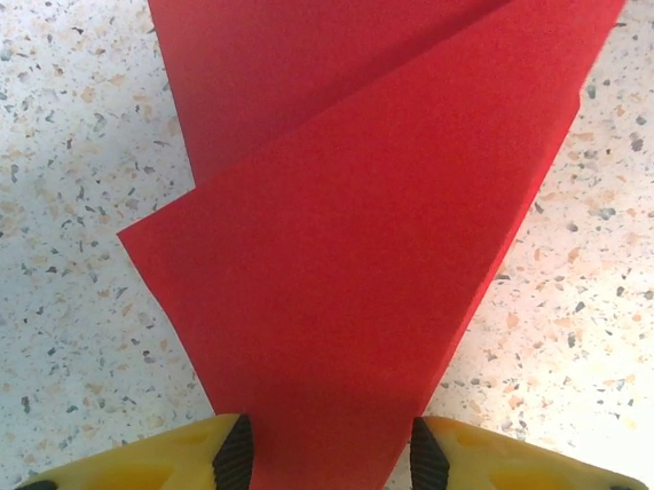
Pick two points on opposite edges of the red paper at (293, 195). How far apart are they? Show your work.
Real size ≈ 8.4 cm
Edge pixels: (187, 141), (483, 292)
Size in pixels = sqrt((483 - 187)^2 + (292 - 141)^2) = 332 px
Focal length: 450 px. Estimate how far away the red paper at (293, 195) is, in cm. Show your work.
Depth = focal length * real size / size in pixels = 450 * 8.4 / 332 = 11.4 cm
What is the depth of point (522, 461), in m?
0.07
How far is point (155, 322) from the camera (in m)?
0.11
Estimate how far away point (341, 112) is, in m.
0.11
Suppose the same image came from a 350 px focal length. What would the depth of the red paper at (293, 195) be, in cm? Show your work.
Depth = focal length * real size / size in pixels = 350 * 8.4 / 332 = 8.9 cm
